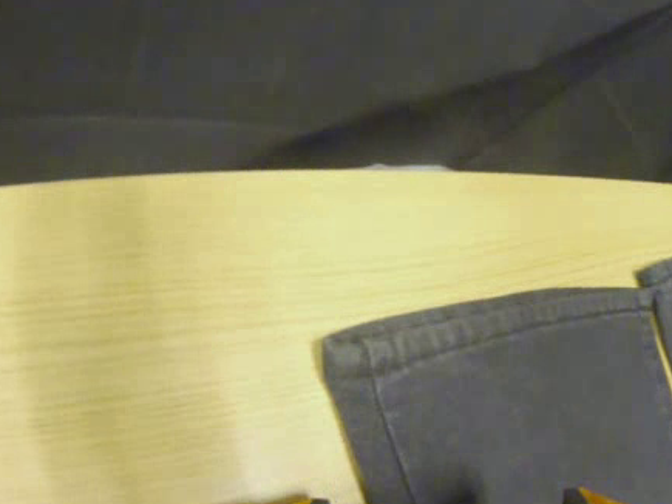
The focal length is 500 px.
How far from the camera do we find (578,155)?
47.41 inches

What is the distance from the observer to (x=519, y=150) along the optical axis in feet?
4.504

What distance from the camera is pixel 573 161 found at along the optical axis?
1221 mm

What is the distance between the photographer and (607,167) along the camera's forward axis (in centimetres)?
111.5

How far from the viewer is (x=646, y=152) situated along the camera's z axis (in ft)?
3.287

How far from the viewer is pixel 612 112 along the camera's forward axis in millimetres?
1097
